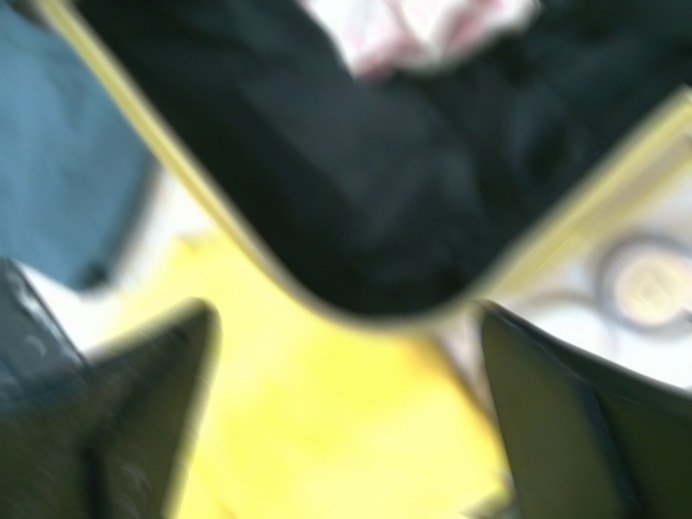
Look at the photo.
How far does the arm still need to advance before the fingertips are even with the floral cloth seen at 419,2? 24.1 centimeters forward.
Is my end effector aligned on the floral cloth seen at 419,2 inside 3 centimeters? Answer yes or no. No.
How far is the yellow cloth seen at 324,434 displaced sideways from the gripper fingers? My estimate is 2.1 centimeters left.
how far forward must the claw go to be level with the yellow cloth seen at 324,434 That'd be 3.3 centimeters.
